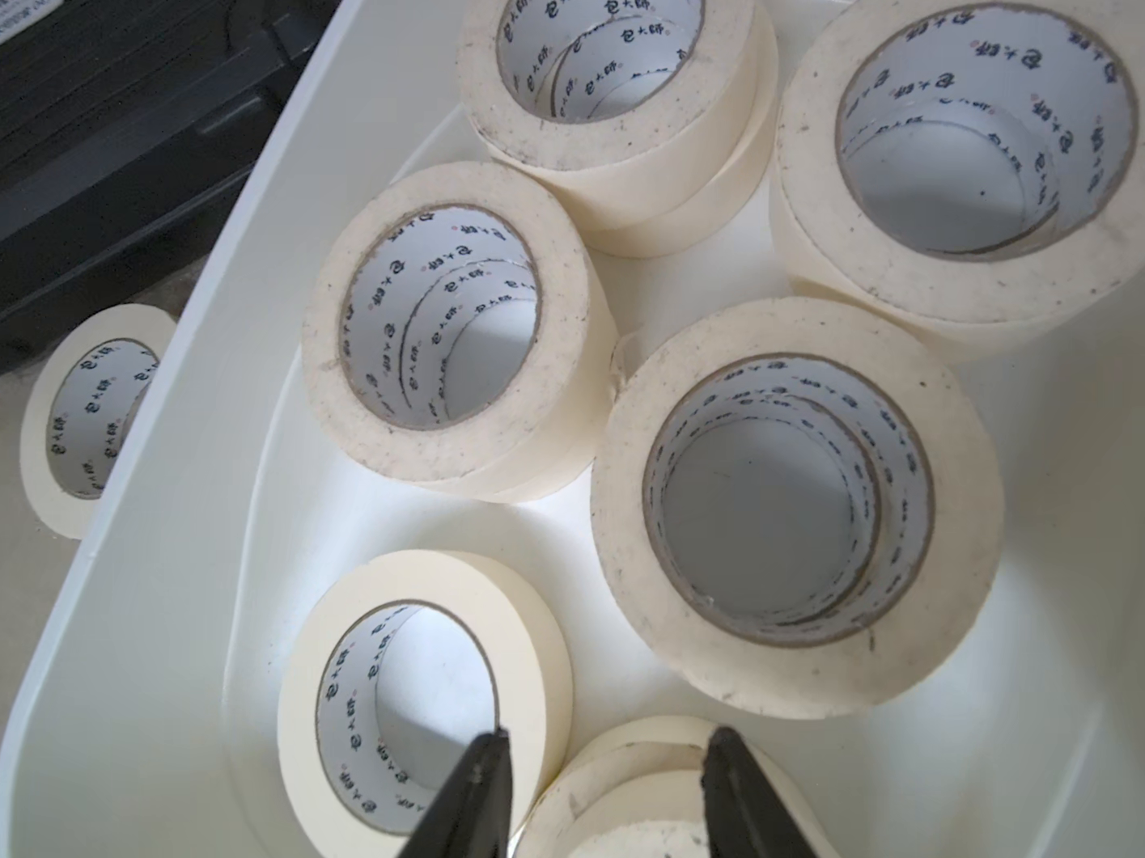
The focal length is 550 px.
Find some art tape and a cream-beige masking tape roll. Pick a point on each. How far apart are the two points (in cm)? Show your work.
Art tape: pixel (83, 400), depth ~ 30.2 cm
Cream-beige masking tape roll: pixel (455, 326), depth ~ 27.1 cm
Offset across the image ~ 21.8 cm
Depth offset = 30.2 - 27.1 = 3.1 cm
Straight-line distance = sqrt(offset across the image**2 + depth offset**2) = sqrt(21.8**2 + 3.1**2) = 22.0 cm
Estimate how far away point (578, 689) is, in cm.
23.3
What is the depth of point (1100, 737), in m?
0.150
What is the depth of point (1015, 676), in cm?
18.9
